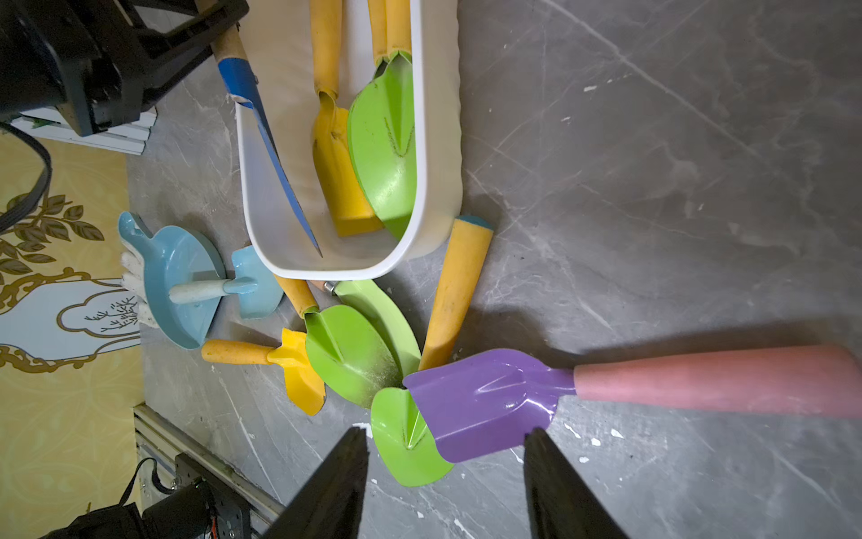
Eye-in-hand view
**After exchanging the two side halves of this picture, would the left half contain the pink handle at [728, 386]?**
yes

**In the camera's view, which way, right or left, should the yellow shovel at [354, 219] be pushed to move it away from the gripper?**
left

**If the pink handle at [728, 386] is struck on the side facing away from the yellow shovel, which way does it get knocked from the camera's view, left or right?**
left

